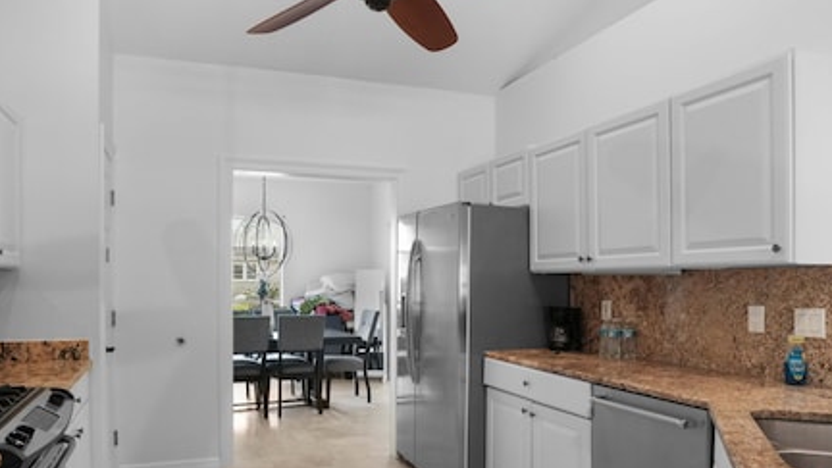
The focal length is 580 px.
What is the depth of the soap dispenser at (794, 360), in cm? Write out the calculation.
Edges: (795, 335), (795, 385)
Physical size ≈ 19.8 cm
Size in pixels = 385 - 335 = 50 px
Distance = focal length * physical size / size in pixels = 580 * 19.8 / 50 = 229.7 cm
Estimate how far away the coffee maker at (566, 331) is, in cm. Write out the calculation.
Edges: (564, 306), (564, 351)
Physical size ≈ 26.7 cm
Size in pixels = 351 - 306 = 45 px
Distance = focal length * physical size / size in pixels = 580 * 26.7 / 45 = 344.1 cm
